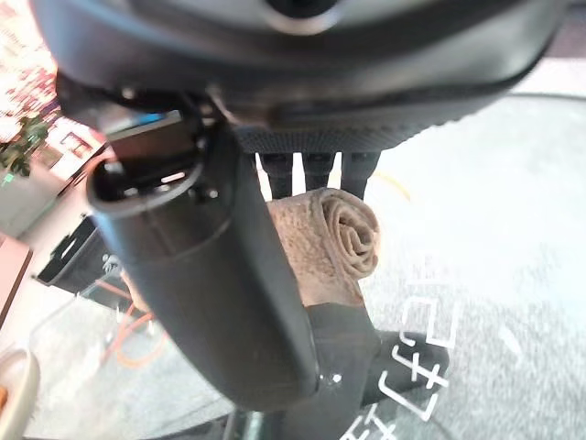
Relative to the camera, the point at (338, 62) sits at a depth of 4 centimeters.
Relative to the camera, the point at (270, 379) sits at a depth of 8 centimeters.
From the lens, the point at (268, 268) is about 7 centimeters away.
In this image, the depth of the point at (287, 286) is roughly 7 centimeters.
In the real scene, the point at (268, 268) and the point at (191, 304) are separated by 2 centimeters, point to point.
As the crow flies, the point at (271, 355) to the point at (287, 286) is 2 centimeters.
The distance between the camera and the point at (191, 304) comes out to 6 centimeters.
Relative to the camera, the point at (271, 355) sits at a depth of 7 centimeters.
